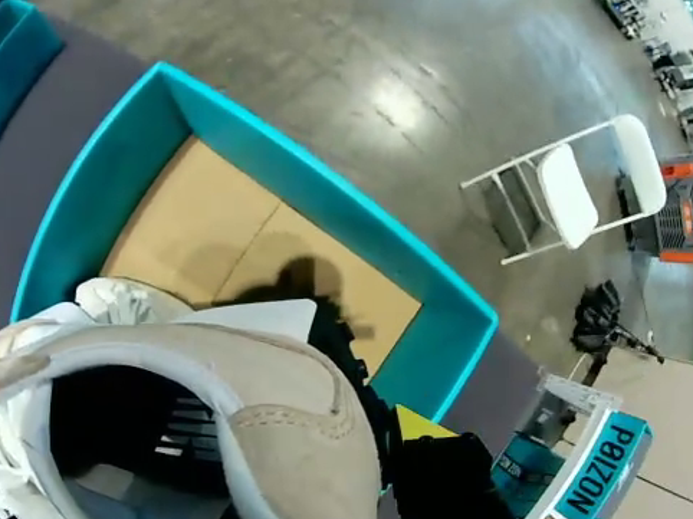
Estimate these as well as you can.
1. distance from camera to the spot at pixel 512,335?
54.5 in
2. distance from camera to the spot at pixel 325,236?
13.5 in
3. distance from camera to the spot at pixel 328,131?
46.0 in
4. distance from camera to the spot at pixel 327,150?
45.8 in
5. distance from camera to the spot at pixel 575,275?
61.3 in
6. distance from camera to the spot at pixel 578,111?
66.7 in
